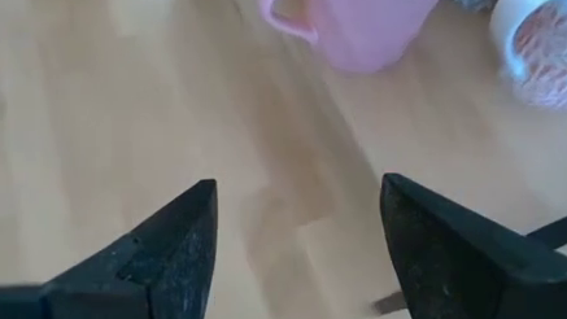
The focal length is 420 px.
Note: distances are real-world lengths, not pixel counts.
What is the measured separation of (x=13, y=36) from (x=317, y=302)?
44.9 cm

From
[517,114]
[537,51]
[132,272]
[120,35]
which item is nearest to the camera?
[132,272]

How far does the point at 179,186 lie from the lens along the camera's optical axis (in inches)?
15.83

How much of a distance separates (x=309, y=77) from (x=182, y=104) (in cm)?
13.9

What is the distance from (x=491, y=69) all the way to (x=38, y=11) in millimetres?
499

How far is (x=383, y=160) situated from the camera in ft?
0.84

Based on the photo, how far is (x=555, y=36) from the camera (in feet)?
0.74

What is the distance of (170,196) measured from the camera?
1.305 feet

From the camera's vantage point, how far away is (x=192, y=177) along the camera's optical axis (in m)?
0.41

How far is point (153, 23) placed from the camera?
48.4cm

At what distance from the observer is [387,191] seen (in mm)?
104

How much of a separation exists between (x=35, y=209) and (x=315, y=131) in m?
0.28

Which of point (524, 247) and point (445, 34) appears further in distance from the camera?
point (445, 34)

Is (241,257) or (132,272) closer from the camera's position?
(132,272)

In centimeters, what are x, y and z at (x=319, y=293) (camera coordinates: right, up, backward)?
(3.0, -11.2, -36.7)

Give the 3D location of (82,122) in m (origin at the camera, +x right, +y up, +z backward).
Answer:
(-0.210, 0.038, -0.427)

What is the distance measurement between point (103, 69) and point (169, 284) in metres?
0.45

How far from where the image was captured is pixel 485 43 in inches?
11.60

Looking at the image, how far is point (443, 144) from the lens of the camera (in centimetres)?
26.1

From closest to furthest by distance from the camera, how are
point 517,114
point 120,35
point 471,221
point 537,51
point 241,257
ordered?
point 471,221
point 537,51
point 517,114
point 241,257
point 120,35

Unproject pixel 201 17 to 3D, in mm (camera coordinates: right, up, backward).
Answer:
(-98, 169, -490)

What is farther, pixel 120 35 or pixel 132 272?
pixel 120 35

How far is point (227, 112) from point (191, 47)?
3.84 inches
